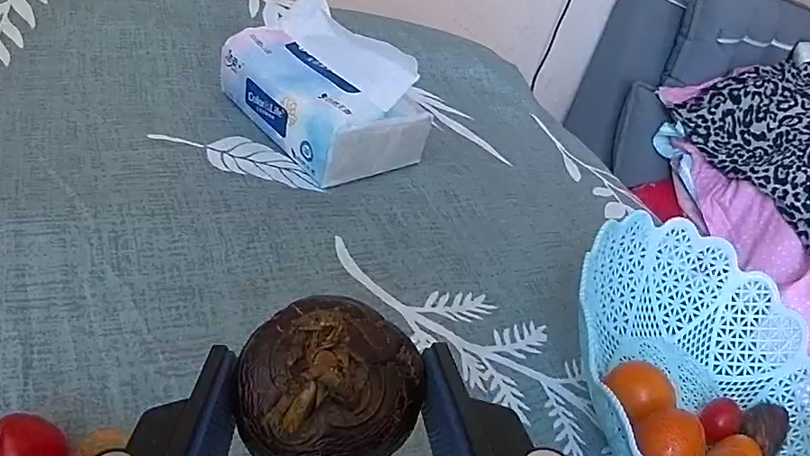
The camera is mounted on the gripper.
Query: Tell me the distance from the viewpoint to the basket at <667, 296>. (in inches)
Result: 12.2
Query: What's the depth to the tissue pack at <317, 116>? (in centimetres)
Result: 31.4
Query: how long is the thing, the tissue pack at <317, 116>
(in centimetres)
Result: 14.6
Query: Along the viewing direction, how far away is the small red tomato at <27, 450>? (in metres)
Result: 0.149
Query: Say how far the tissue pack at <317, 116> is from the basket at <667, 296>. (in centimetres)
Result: 25.1
